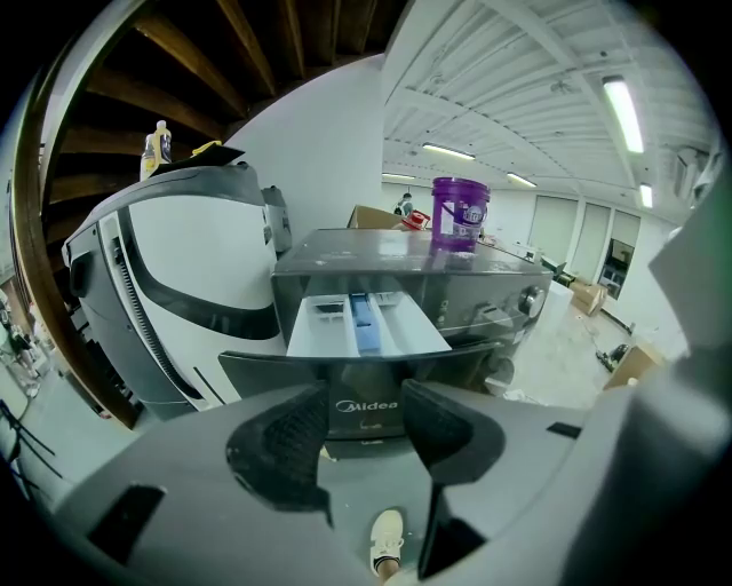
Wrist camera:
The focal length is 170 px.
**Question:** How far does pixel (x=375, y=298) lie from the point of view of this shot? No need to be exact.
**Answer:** ~230 millimetres

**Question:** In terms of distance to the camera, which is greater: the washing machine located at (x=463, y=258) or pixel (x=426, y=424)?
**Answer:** the washing machine located at (x=463, y=258)

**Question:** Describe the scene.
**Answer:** A gripper is in front of a dark grey appliance in a bright, white-walled room with ceiling lights. A large white and grey machine stands to the left, under a wooden staircase. Cardboard boxes and other clutter are around the room.

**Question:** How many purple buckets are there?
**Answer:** Just one

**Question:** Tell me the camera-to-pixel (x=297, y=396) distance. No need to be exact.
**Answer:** ~75 millimetres

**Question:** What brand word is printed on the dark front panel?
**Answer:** Midea

